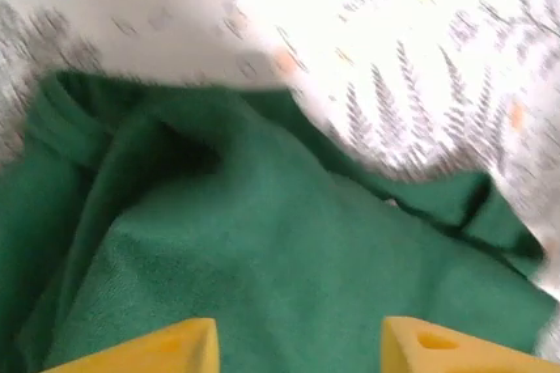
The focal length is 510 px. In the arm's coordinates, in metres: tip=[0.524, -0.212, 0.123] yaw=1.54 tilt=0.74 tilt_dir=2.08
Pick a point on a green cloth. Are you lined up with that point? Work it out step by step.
Green cloth: at (259, 230)
Spot straight below the gripper: (169, 264)
Error right in the picture ≈ 0.031 m
Error up in the picture ≈ 0.004 m
Picture right, in the arm's axes = (cos(yaw), sin(yaw)) = (cos(1.54), sin(1.54)) = (0.031, 1.000)
Picture up, in the arm's axes = (-sin(yaw), cos(yaw)) = (-1.000, 0.031)
Move = error right × picture right + error up × picture up = 0.031 × (0.031, 1.000) + 0.004 × (-1.000, 0.031) = (-0.003, 0.031) m
Target = tip + move = (0.524, -0.212) + (-0.003, 0.031) = (0.521, -0.181) m
Length of the move = √((-0.003)² + 0.031²) = 0.031 m
Lined up (within 0.02 m)? 0.031 ≥ 0.02, so no
